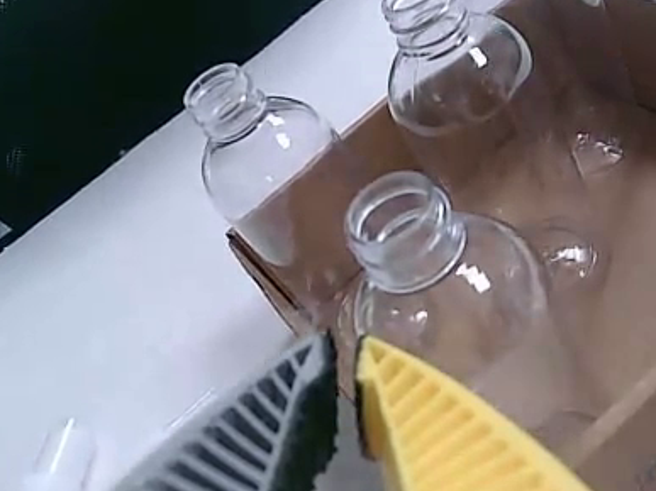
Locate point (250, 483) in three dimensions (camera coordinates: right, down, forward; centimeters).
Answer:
(-1.0, 3.0, 9.9)

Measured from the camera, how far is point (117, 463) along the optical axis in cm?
32.2

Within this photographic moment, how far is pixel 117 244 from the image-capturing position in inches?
17.15

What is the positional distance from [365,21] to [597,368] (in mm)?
289

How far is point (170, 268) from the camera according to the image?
393 mm

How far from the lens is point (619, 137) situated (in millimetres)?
295

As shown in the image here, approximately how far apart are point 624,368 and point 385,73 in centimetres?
23.0

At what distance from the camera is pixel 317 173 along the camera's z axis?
9.82 inches

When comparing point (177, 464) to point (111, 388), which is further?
point (111, 388)

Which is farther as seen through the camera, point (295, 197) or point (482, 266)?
point (295, 197)

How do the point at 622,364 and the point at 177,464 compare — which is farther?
the point at 622,364

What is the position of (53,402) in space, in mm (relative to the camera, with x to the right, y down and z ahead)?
(-128, 73, 373)

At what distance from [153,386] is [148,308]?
0.169 ft

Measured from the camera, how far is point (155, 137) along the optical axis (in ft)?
1.624

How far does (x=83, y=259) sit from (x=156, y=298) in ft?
0.280

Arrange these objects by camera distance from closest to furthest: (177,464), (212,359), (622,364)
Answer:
(177,464)
(622,364)
(212,359)

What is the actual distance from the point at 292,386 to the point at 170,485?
26 millimetres

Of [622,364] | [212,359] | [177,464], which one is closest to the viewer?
[177,464]

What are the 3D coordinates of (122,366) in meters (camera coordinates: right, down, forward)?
(-0.093, 0.055, 0.362)

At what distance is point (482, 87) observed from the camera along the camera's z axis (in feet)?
0.704

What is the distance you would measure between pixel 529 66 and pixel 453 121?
0.029 metres

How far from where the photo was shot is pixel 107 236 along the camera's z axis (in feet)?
1.470

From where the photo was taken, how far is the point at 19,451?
36.3 cm
